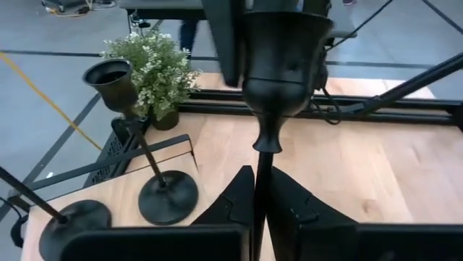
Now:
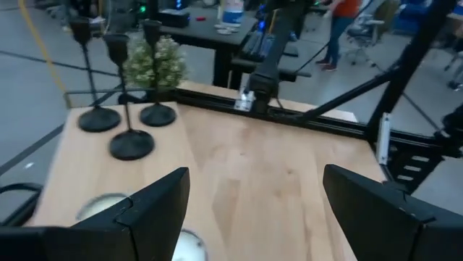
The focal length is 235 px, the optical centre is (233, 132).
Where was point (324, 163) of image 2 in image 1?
[409, 179]
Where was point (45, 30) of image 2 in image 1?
[29, 16]
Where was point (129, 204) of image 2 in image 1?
on the gripper
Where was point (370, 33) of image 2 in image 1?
out of view
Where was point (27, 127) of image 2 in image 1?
[39, 134]
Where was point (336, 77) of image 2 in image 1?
[358, 11]
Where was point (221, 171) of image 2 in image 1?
hidden
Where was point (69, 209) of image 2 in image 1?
out of view
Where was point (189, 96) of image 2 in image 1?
[203, 98]
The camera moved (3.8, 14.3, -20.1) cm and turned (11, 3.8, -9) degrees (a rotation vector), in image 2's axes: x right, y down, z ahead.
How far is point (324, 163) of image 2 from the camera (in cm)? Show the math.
In image 1: (409, 179)
Lens distortion: small
With the camera's turn undone = (409, 179) rotated by (-11, -3.8, 9) degrees = (384, 252)
Shift in y = 252 - 163 = 89 px
Pixels from centre = 252 - 132 = 120 px
Depth = (focal length * move down - pixels from centre * move ahead) / shift = (235 * 14.3 - 120 * (-20.1)) / 89 = (3360.5 - (-2412)) / 89 = 5772.5 / 89 = 64.9 cm
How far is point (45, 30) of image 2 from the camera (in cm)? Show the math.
In image 1: (29, 16)
Lens distortion: small
With the camera's turn undone = (29, 16) rotated by (-11, -3.8, 9) degrees = (37, 33)
Shift in x = 37 - 45 = -8 px, too small to triangulate
Estimated depth: about 385.0 cm
